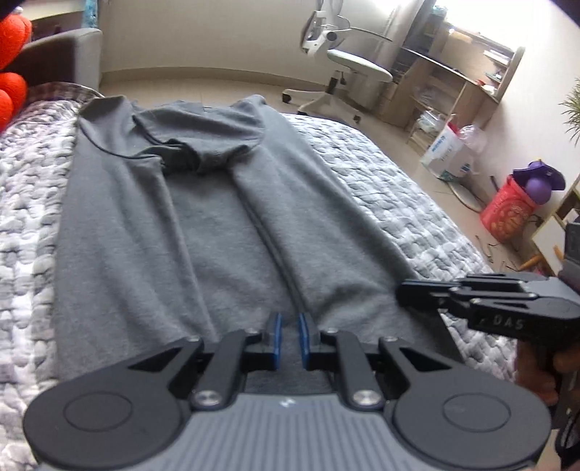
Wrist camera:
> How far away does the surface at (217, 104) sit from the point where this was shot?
about 136.1 centimetres
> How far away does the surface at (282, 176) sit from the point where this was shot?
about 25.5 centimetres
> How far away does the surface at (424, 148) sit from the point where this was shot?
about 166.8 centimetres
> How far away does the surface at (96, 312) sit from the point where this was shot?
about 12.9 centimetres
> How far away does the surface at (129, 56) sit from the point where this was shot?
about 128.3 centimetres
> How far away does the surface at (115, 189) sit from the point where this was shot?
about 19.1 centimetres
